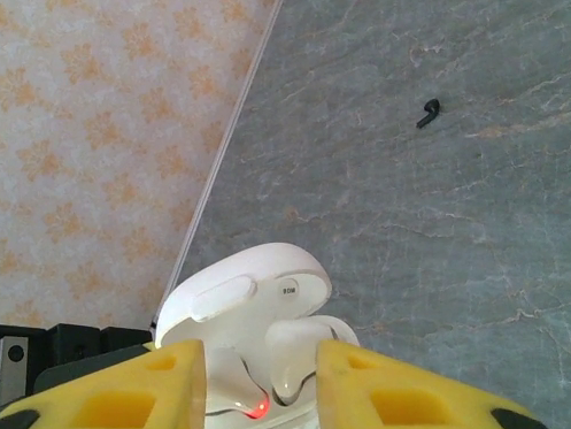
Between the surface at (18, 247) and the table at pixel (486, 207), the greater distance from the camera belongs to the surface at (18, 247).
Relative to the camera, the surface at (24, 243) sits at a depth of 58.7cm.
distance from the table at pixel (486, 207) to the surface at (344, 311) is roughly 16.9cm
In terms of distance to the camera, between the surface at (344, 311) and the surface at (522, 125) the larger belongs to the surface at (344, 311).
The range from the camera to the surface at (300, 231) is 53.6cm.
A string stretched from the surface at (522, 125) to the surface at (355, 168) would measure 17.1cm.
